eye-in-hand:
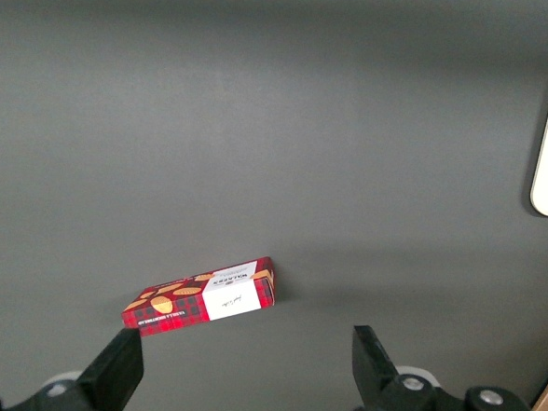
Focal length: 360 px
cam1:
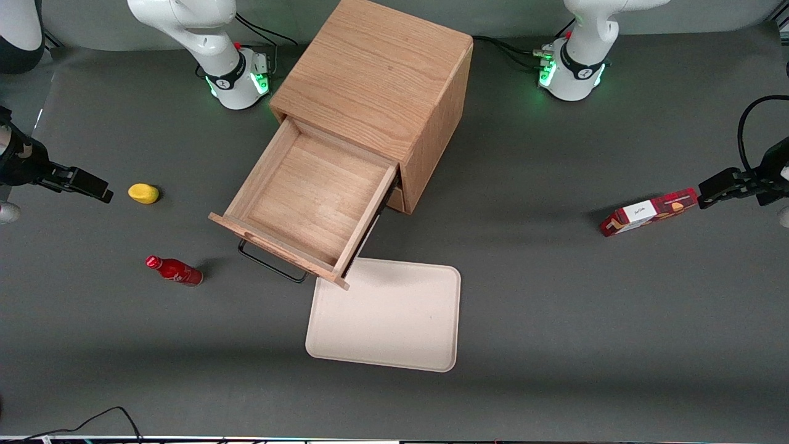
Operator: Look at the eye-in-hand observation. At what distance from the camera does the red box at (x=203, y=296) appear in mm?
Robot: 461 mm
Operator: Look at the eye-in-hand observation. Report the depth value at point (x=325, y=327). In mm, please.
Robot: 582 mm
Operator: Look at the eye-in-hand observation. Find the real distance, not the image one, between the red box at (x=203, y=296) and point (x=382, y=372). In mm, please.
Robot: 382 mm
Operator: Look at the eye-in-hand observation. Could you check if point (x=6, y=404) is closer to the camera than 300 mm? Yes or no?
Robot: No
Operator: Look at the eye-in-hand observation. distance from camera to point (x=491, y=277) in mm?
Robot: 565 mm
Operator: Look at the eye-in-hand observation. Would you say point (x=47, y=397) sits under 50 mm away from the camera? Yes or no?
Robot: No
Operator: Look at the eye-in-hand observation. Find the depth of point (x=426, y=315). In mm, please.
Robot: 576 mm
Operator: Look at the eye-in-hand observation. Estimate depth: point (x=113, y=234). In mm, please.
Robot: 563 mm
